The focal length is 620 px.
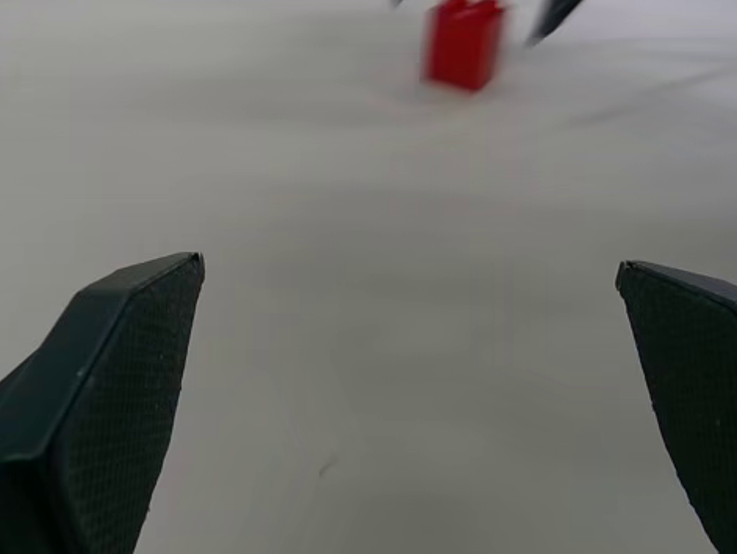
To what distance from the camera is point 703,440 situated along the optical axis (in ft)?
0.255

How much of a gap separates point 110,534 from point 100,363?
1.9 centimetres

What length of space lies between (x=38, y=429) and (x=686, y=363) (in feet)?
0.254

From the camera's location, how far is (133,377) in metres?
0.072

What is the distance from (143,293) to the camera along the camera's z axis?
7.8 centimetres

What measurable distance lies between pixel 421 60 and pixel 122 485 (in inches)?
12.03

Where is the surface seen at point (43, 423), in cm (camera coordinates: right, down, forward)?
(-3.1, 1.4, 5.9)

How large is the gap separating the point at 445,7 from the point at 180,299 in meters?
0.254

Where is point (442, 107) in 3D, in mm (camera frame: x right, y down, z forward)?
(36, -83, 295)

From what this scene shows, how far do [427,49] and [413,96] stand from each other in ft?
0.096

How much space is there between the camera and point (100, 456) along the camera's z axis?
65 millimetres

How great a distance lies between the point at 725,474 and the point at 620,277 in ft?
0.127

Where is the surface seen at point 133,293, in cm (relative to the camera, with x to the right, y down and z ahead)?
(-2.9, 0.2, 7.7)

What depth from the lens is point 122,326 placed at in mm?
70

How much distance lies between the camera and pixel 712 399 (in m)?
0.076

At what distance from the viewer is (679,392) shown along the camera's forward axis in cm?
8.4

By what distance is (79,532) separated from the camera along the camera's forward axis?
0.062 m

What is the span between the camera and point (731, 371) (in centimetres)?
7.2
